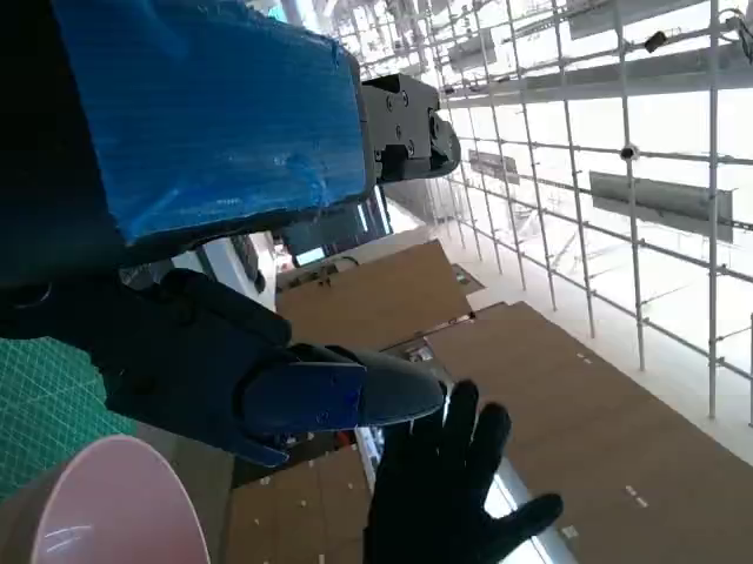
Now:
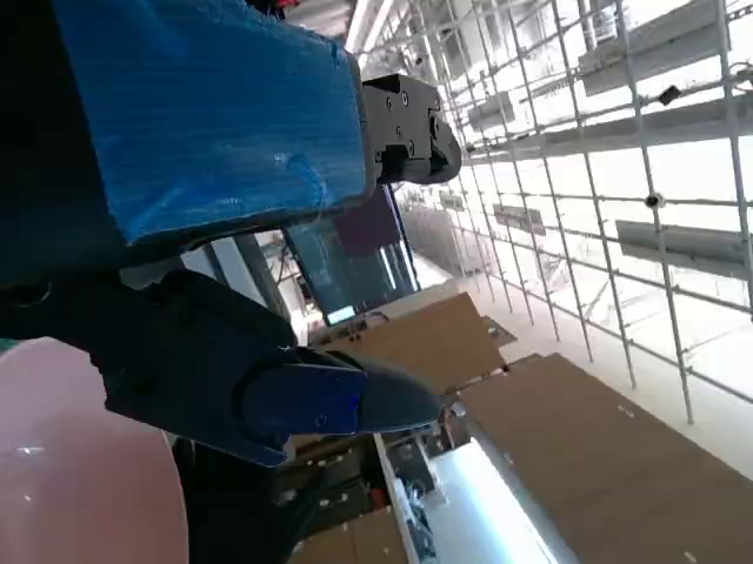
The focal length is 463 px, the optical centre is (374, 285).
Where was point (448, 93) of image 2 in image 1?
[429, 28]
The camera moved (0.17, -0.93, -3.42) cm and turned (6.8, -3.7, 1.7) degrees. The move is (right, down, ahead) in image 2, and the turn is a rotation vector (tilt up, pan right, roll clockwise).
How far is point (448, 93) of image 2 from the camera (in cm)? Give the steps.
Match in image 1: (429, 28)
Lens distortion: small
Without the rotation = (429, 28) rotated by (-6.8, 3.7, -1.7) degrees = (449, 92)
Shift in x = 449 - 448 = 1 px, too small to triangulate
Depth by eye ~ 479.1 cm
